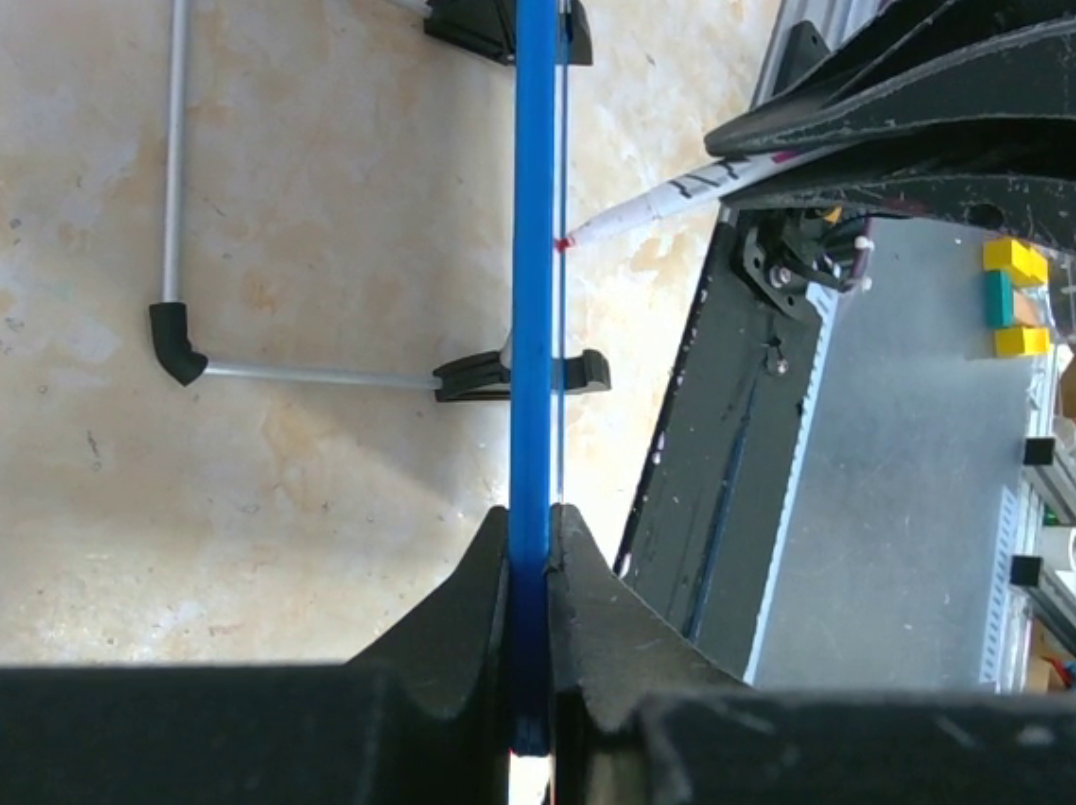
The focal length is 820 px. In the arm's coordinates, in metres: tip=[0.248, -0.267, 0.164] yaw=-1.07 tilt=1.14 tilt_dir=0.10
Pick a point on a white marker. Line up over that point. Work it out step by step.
White marker: pixel (728, 174)
Spot straight below the gripper: (225, 522)
Offset right in the picture ~ 0.098 m
Offset up in the picture ~ 0.104 m
Picture right, in the arm's axes = (cos(yaw), sin(yaw)) = (cos(-1.07), sin(-1.07)) = (0.480, -0.877)
Picture up, in the arm's axes = (-sin(yaw), cos(yaw)) = (0.877, 0.480)
Move = offset right * picture right + offset up * picture up = 0.098 * (0.480, -0.877) + 0.104 * (0.877, 0.480) = (0.138, -0.036) m
New position = tip + move = (0.248, -0.267) + (0.138, -0.036) = (0.386, -0.303) m
Distance to move = sqrt(0.138**2 + (-0.036)**2) = 0.143 m
Lined up before the move (within 0.02 m)? 0.143 >= 0.02, so no
